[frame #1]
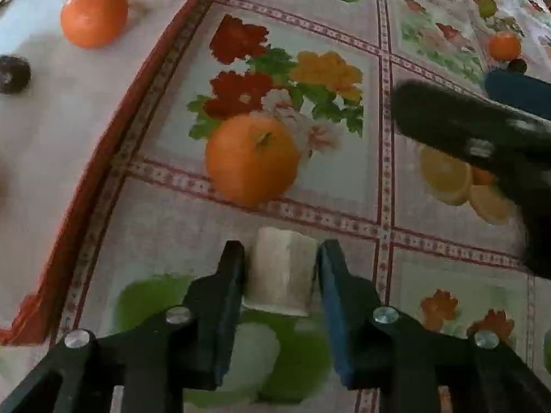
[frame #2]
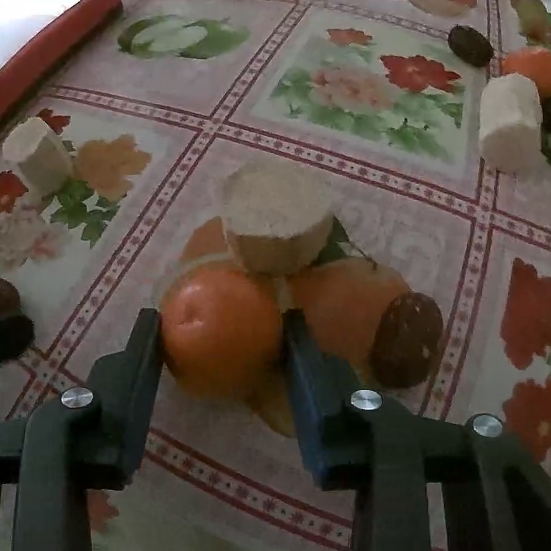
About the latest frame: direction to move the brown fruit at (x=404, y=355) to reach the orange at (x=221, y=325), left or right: left
